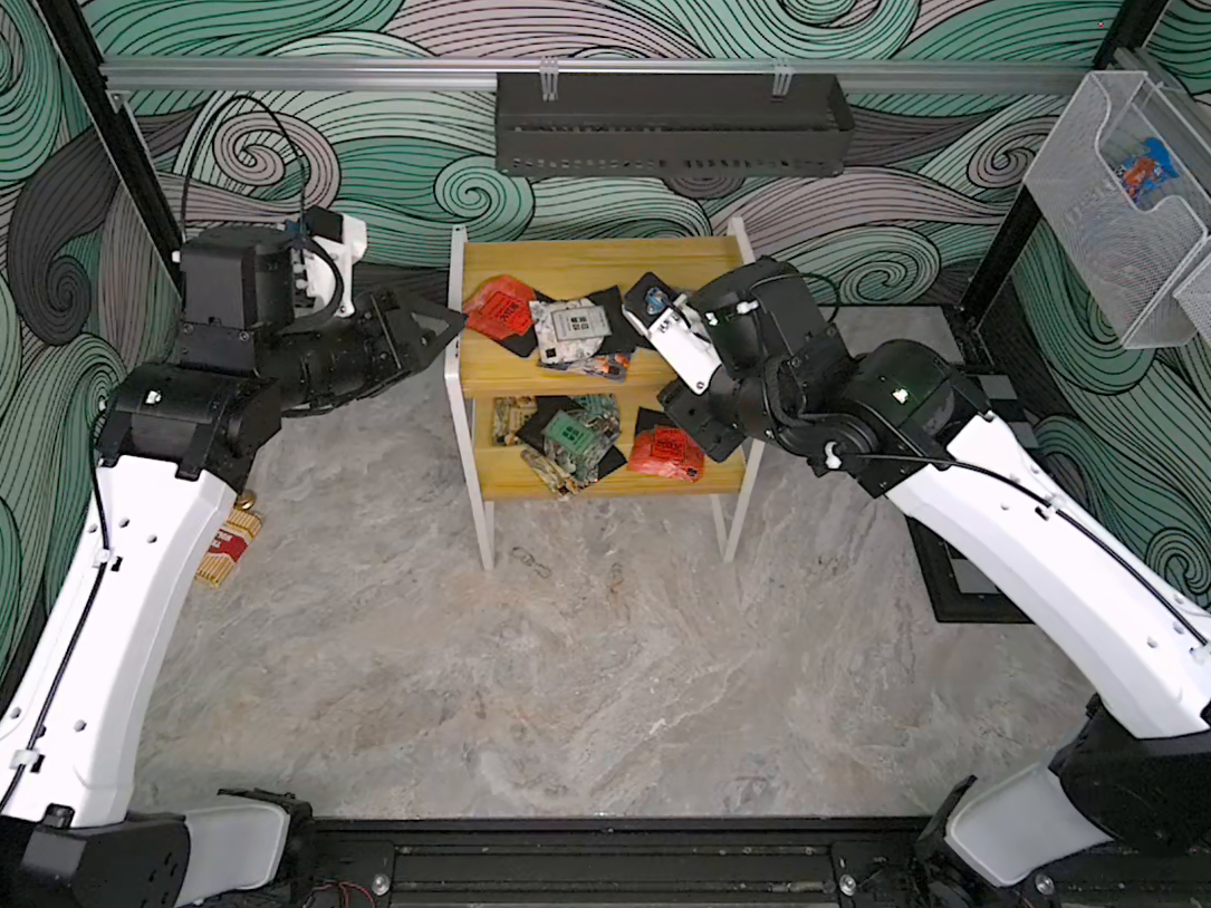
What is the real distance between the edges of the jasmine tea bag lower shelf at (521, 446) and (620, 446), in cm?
10.6
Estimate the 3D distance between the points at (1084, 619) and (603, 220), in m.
0.847
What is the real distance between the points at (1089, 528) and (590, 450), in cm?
49.3
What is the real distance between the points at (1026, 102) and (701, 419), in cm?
73.2
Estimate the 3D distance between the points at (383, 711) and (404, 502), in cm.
25.4
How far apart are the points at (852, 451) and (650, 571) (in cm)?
54.0
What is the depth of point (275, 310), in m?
0.518
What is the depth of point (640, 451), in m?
0.872
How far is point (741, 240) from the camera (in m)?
0.800
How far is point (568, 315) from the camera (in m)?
0.750
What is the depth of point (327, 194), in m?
1.134
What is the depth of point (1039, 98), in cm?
101.9
